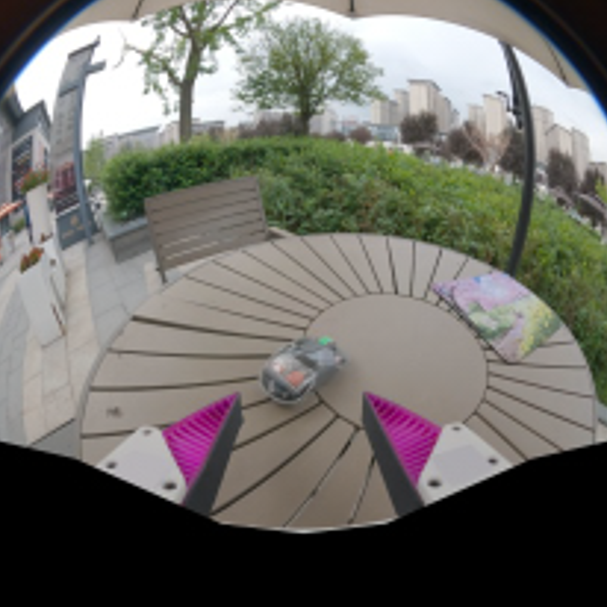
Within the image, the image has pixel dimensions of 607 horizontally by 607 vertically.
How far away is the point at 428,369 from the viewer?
27.9 centimetres

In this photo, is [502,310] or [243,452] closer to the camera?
[243,452]

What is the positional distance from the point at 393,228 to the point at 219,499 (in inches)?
78.25

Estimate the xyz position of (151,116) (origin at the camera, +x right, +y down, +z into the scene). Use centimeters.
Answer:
(-308.3, -377.0, 340.1)

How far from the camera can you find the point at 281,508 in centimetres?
15.6

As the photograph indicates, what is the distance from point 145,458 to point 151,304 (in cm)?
36.9

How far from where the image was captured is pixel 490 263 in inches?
50.64

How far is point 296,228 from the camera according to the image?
2.462 meters

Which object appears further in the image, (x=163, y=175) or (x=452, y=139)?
(x=452, y=139)

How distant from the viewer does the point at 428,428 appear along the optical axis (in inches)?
4.11

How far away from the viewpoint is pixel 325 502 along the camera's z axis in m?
0.161

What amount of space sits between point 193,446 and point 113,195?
3.565 metres

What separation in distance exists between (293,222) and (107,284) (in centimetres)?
199.2

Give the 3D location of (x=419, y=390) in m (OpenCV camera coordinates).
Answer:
(0.129, 0.097, 0.255)

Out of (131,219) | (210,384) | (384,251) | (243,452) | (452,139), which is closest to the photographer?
(243,452)

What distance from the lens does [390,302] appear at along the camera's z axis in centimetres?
39.7

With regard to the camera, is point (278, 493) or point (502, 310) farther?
point (502, 310)

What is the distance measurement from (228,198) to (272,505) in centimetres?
104.5

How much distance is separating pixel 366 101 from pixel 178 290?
21.604 ft

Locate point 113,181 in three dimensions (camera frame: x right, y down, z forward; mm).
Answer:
(-2350, -1497, 2228)

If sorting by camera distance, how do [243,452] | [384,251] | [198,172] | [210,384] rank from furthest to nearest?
[198,172] > [384,251] > [210,384] > [243,452]

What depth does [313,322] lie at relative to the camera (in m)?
0.359

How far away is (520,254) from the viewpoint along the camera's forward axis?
703mm
